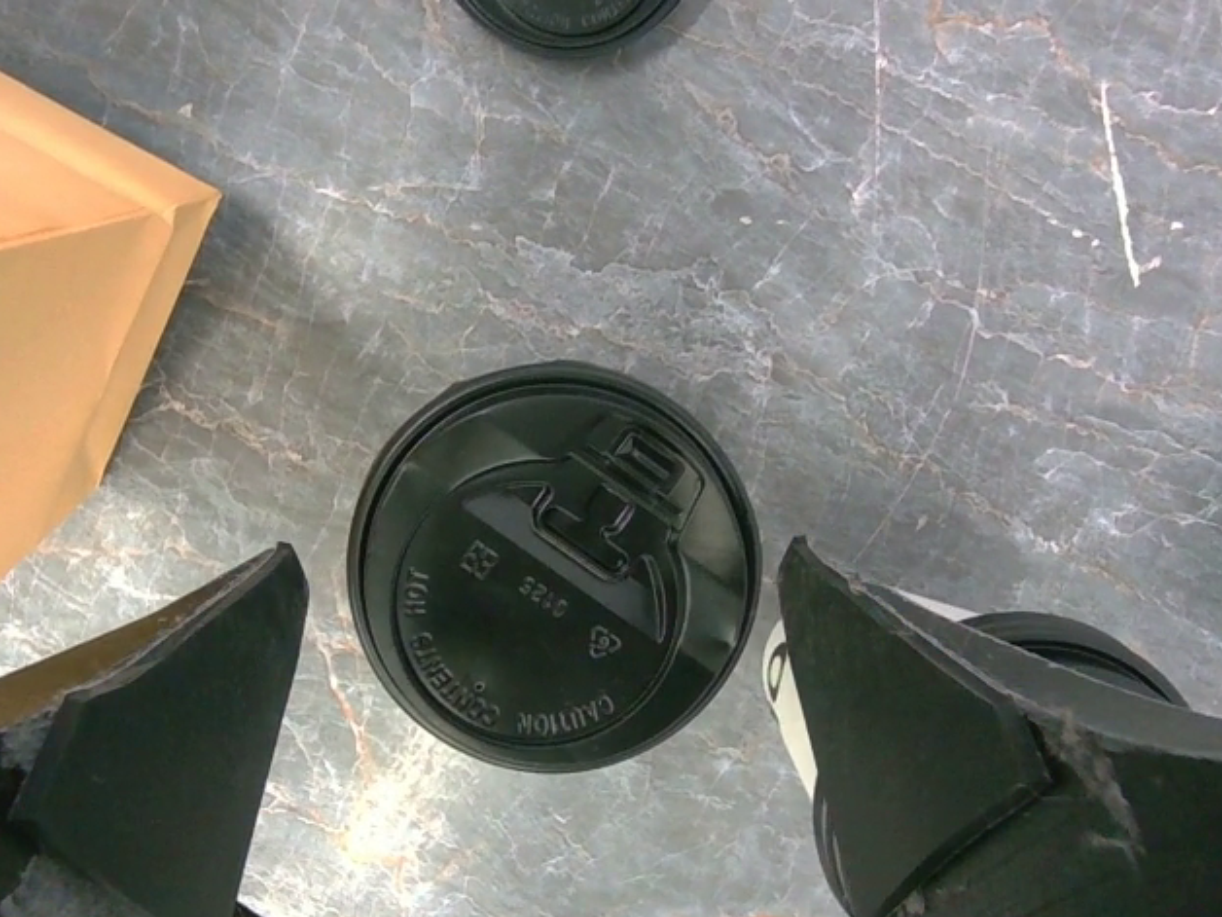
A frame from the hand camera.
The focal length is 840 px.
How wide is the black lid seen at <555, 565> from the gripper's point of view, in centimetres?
8.9 cm
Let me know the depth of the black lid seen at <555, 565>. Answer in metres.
0.177 m
